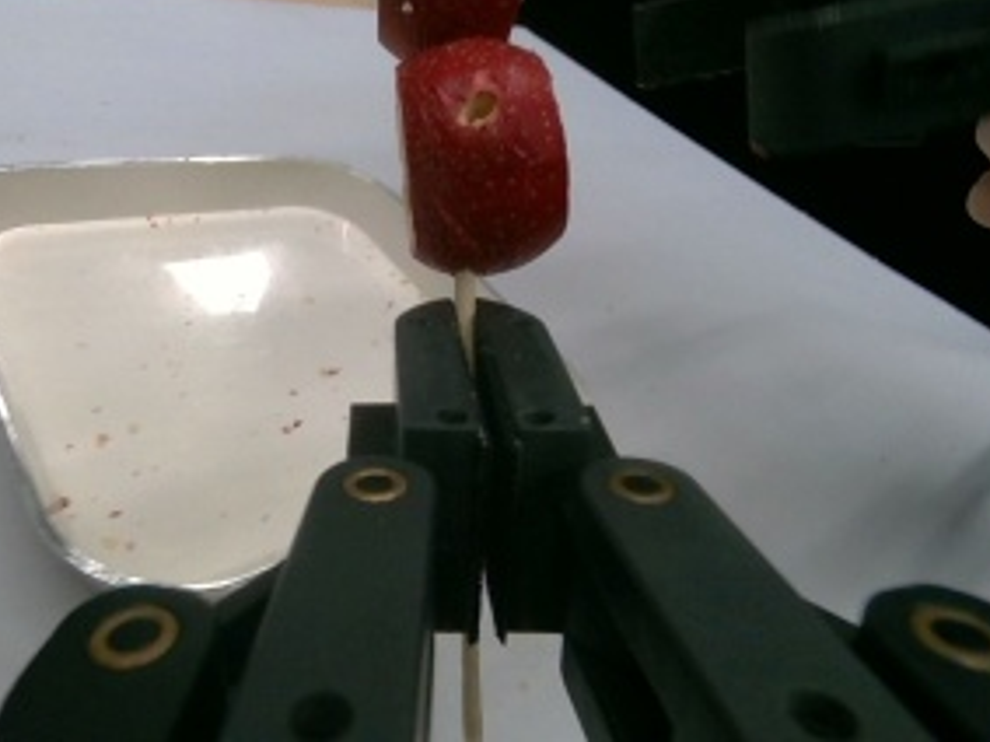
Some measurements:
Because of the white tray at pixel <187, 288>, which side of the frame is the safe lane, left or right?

right

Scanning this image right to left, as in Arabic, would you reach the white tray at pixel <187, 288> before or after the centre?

after

